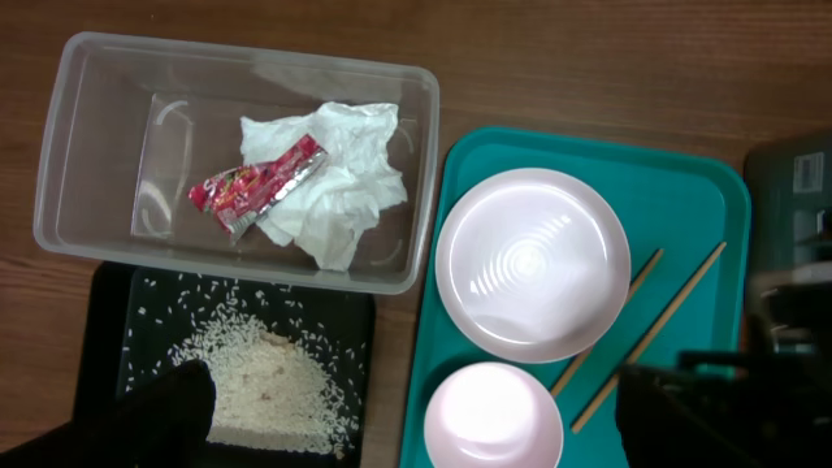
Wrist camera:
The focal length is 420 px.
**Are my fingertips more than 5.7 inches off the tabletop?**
Yes.

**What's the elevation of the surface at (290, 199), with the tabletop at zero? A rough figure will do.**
Relative to the tabletop, the height of the surface at (290, 199) is 1 inch.

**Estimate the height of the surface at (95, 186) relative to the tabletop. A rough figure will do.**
Measured up from the tabletop, the surface at (95, 186) is at 2 inches.

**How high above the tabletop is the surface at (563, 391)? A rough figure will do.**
Measured up from the tabletop, the surface at (563, 391) is at 0 inches.

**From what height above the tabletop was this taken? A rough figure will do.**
The camera is 17 inches above the tabletop.

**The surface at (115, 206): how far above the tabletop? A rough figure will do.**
The surface at (115, 206) is 1 inch above the tabletop.

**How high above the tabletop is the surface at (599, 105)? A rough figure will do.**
Measured up from the tabletop, the surface at (599, 105) is at 0 inches.

